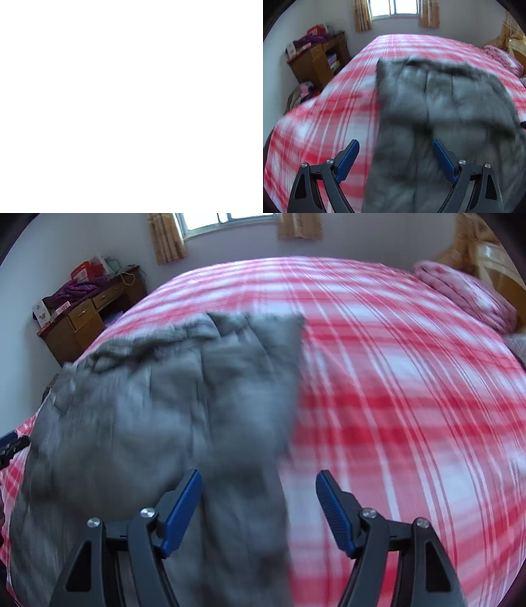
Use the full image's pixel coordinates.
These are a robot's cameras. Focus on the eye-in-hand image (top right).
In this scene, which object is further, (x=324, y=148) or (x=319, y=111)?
(x=319, y=111)

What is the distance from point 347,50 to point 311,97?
126.1cm

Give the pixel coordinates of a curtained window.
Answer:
(394, 8)

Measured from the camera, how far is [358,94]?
26.1 centimetres

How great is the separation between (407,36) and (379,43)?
395 mm

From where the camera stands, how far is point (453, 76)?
0.25 meters

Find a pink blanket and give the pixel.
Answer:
[501, 59]

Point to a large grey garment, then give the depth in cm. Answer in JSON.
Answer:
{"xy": [444, 114], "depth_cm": 16.6}

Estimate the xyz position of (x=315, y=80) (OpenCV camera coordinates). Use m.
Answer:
(-1.109, -0.453, 1.038)

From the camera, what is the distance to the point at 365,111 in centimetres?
22.0

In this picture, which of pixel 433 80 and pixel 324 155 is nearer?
pixel 324 155

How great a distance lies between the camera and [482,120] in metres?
0.15

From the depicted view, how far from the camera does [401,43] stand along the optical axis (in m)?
0.61

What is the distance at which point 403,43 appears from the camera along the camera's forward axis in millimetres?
605

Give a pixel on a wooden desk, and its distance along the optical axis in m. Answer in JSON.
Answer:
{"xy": [317, 62], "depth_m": 0.914}

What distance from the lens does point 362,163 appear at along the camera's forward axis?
0.492 feet

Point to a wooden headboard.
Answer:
[516, 47]

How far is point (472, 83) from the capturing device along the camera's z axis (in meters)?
0.23

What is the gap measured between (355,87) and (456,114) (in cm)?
27.3

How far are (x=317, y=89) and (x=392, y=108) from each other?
61.01 inches

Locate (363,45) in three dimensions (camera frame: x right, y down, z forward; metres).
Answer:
(-0.648, -1.378, 1.667)

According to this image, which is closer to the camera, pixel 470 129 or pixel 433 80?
pixel 470 129
